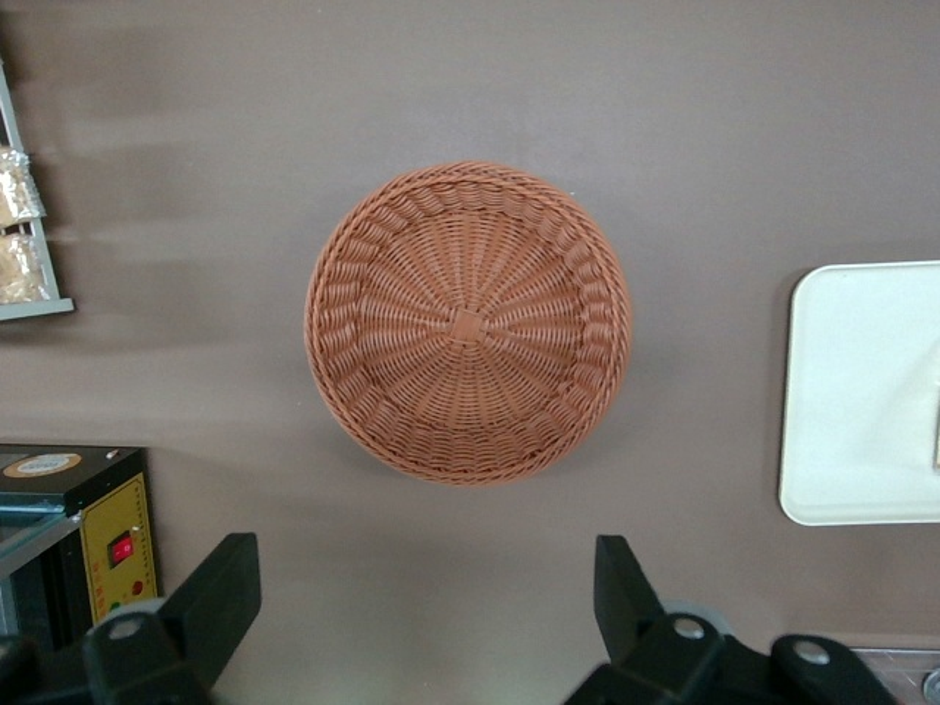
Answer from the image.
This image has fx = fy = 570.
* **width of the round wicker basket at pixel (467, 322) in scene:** 0.289 m
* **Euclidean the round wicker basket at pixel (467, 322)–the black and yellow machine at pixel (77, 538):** 0.398 m
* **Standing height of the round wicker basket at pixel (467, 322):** 0.059 m
